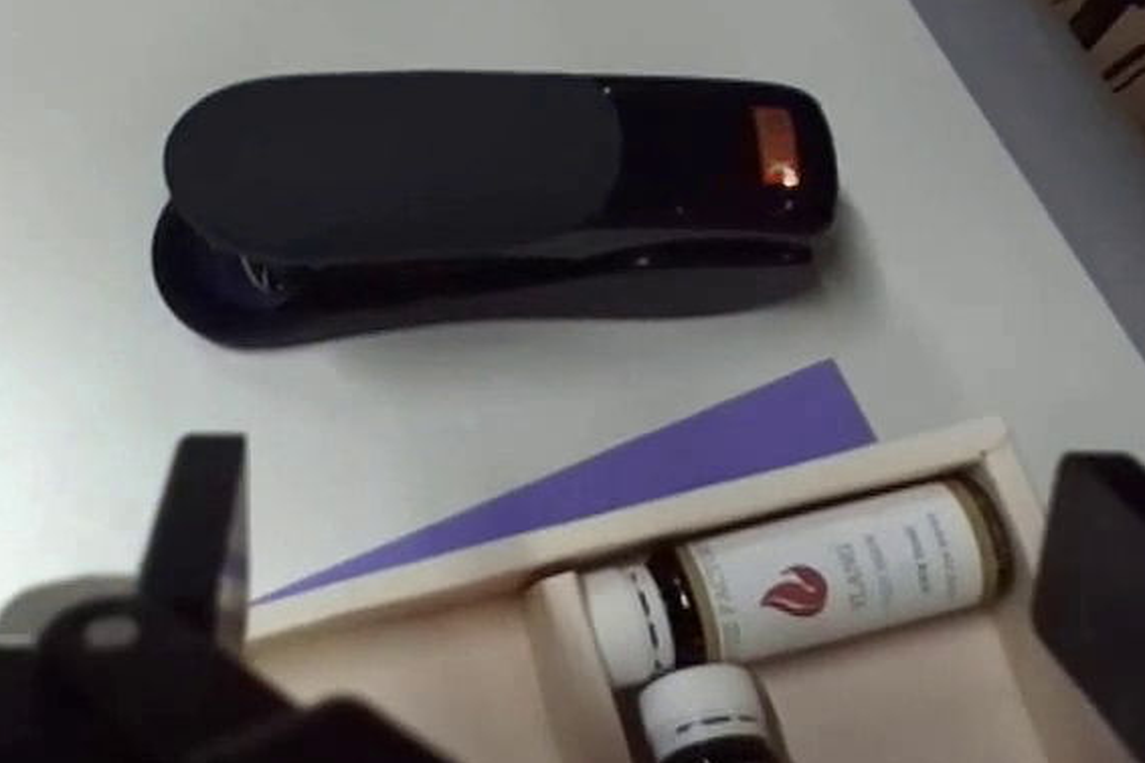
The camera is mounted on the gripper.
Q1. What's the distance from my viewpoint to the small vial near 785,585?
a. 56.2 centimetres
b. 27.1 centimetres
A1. b.

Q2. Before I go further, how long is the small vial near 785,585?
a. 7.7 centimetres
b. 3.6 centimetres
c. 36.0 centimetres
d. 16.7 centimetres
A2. a.

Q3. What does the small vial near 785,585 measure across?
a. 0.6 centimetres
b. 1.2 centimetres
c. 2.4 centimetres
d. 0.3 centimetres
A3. c.

